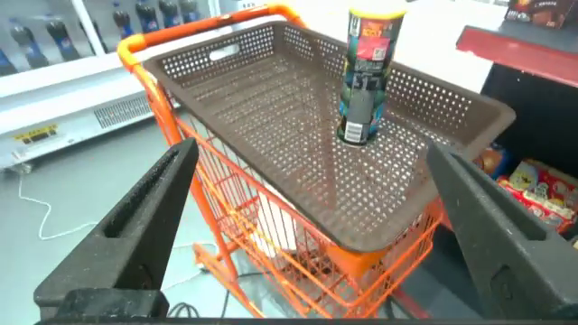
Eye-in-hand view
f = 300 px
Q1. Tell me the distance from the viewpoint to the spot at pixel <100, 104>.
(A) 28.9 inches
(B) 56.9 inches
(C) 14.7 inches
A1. (B) 56.9 inches

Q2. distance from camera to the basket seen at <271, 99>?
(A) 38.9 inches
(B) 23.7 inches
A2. (B) 23.7 inches

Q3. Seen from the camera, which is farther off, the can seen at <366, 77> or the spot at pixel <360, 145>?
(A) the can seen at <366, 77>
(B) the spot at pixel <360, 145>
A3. (B) the spot at pixel <360, 145>

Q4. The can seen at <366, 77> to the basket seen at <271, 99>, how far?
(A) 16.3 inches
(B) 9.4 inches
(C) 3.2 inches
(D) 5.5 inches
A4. (B) 9.4 inches

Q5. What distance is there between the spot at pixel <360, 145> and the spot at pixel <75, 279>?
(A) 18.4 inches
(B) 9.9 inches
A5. (A) 18.4 inches

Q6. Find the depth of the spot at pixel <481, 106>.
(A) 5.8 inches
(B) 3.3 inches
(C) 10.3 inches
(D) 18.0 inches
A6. (D) 18.0 inches

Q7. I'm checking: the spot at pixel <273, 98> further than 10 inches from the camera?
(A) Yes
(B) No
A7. (A) Yes

